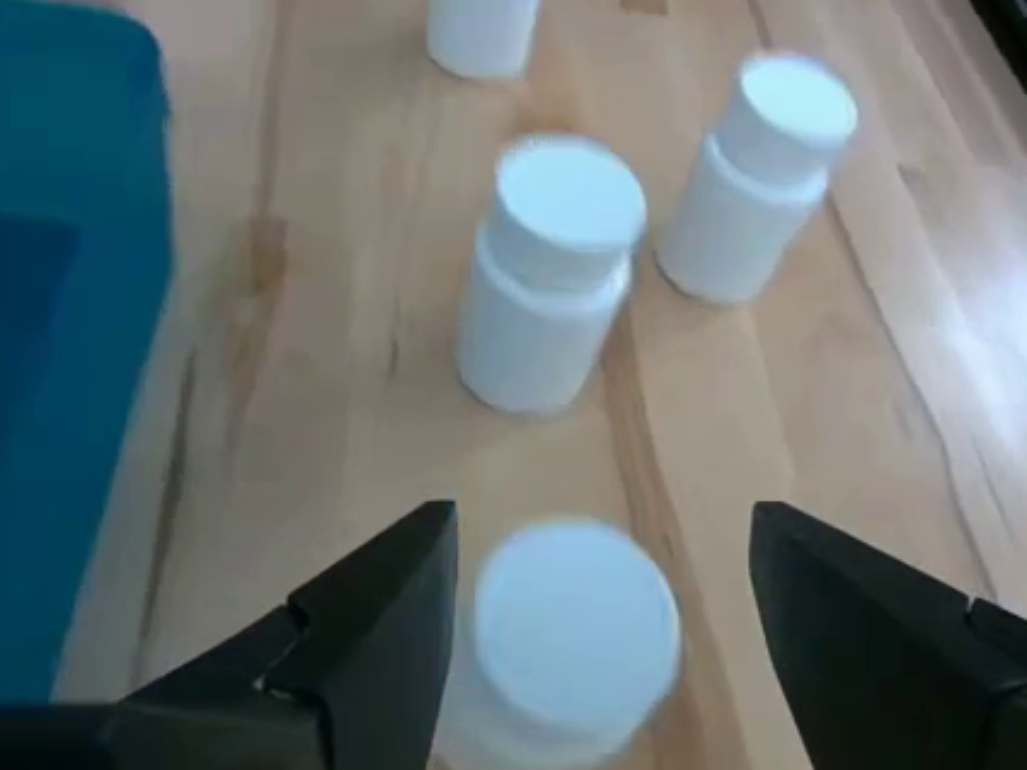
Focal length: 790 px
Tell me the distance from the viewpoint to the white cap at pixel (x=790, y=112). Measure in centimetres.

21.6

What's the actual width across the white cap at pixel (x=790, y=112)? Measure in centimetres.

3.4

